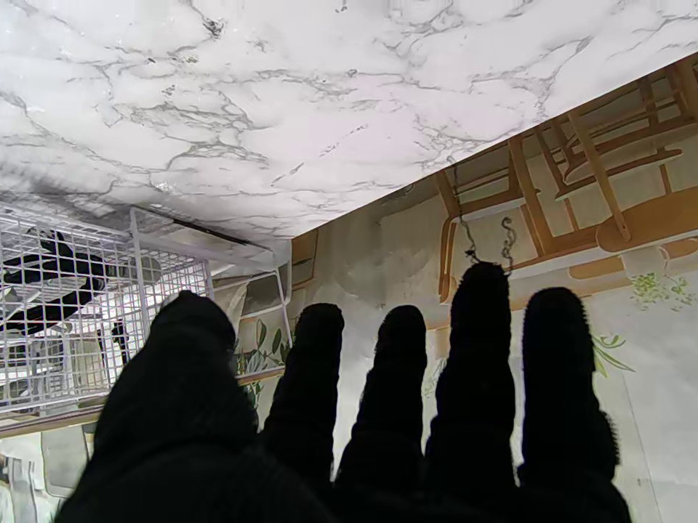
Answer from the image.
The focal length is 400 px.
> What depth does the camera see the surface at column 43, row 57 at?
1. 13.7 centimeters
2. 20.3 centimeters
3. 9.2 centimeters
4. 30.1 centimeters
2
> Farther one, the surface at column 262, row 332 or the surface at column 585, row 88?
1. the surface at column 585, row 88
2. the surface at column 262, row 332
2
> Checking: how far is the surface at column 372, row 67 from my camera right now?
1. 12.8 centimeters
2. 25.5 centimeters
2
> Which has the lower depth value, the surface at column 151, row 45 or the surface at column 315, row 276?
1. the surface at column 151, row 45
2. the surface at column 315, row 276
1
